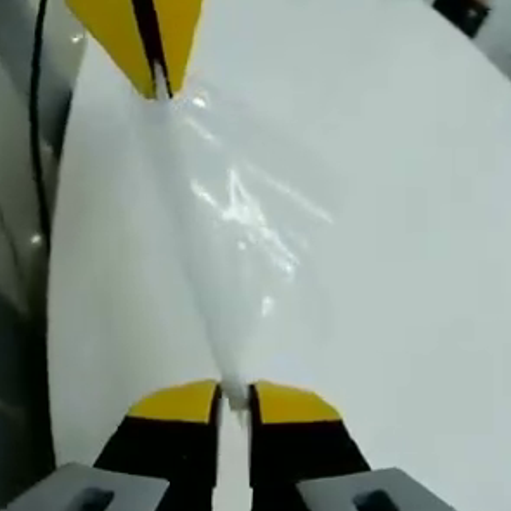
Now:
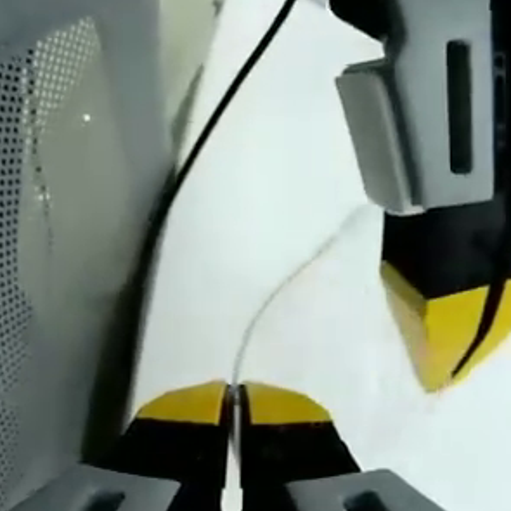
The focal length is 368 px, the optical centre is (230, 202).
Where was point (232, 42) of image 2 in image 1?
out of view
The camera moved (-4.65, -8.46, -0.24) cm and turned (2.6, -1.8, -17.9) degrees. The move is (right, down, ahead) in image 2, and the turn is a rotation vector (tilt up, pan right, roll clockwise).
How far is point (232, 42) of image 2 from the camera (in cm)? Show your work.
Match in image 1: out of view, so can't triangulate
Depth by eye: about 42.1 cm
